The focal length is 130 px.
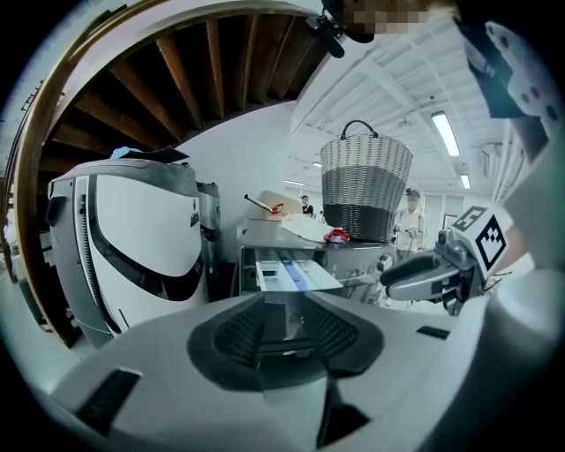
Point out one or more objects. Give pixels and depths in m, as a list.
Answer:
- drawer [296, 276]: 0.285 m

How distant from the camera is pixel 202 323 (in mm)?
52

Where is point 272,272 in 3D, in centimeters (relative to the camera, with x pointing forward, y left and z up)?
(30.3, 2.4, -10.8)

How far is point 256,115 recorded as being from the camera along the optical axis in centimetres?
138.2

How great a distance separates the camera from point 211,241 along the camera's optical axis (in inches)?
41.11

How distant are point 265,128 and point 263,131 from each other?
5.7cm

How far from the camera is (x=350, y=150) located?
44.4 cm

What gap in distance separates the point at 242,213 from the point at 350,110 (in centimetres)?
223.5

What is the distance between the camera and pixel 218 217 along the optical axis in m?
1.217

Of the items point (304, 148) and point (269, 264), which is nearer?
point (269, 264)

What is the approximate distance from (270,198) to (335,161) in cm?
117.9

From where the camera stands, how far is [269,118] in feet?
4.754

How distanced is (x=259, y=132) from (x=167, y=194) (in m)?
1.565

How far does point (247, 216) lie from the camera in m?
1.653

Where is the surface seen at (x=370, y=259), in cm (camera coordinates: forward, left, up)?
(38.3, -28.6, -10.9)

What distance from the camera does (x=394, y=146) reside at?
0.369 meters

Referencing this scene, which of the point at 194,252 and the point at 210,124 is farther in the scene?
the point at 210,124

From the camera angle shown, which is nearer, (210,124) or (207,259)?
(207,259)
